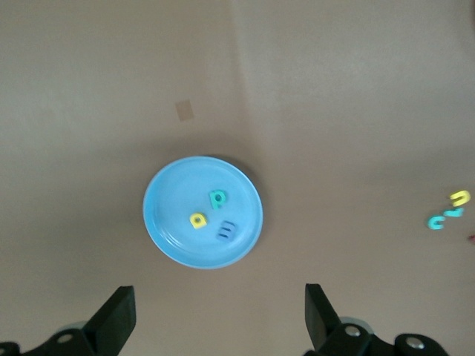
distance left right from fingers to the blue plate at [205, 187] (inches)? Round it. Left 2 in.
how much further forward from the fingertips to the blue plate at [205, 187]
Measure in inches. Round it. 13 in.
